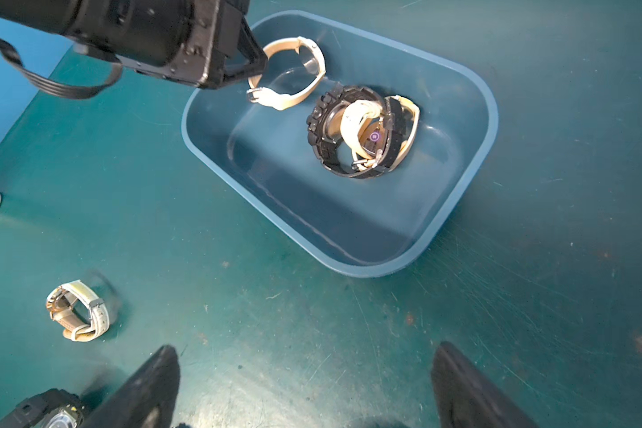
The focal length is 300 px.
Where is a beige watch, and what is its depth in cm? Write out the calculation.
Location: (79, 331)
Endpoints: (59, 286), (98, 337)
Apparent size = √((98 - 59)² + (337 - 286)²) = 64 px
Actual size ≈ 6.8 cm
Distance = focal length × actual size / apparent size = 300 × 6.8 / 64 = 31.9 cm
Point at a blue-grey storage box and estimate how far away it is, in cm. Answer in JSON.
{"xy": [364, 225], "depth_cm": 26.2}
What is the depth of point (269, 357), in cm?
24.5
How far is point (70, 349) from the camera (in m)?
0.305
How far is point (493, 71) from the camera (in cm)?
28.3
